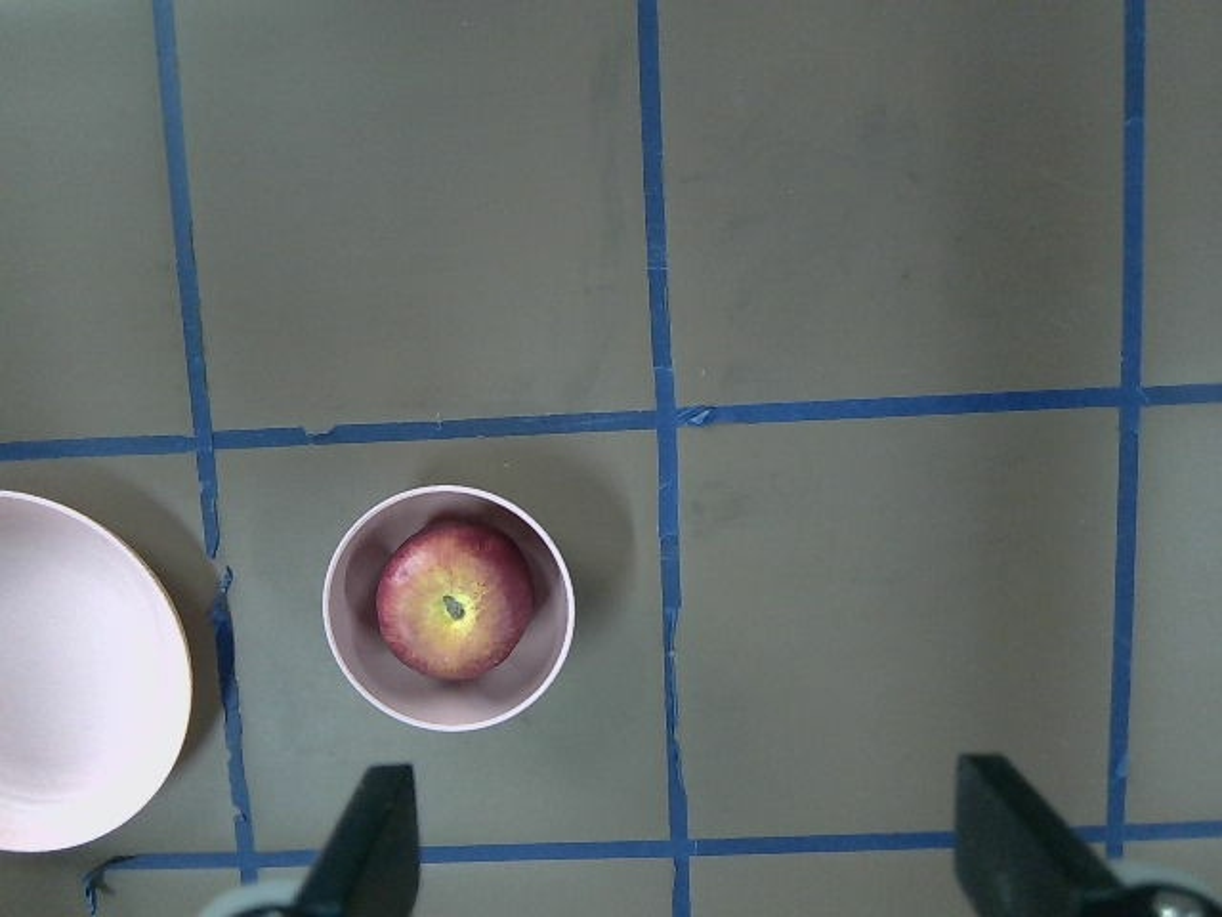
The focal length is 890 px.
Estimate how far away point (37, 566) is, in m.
0.469
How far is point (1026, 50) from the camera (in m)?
0.424
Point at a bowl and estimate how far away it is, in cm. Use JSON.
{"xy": [422, 702], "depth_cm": 43.5}
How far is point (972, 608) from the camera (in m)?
0.461
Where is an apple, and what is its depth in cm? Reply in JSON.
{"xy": [455, 593], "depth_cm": 40.5}
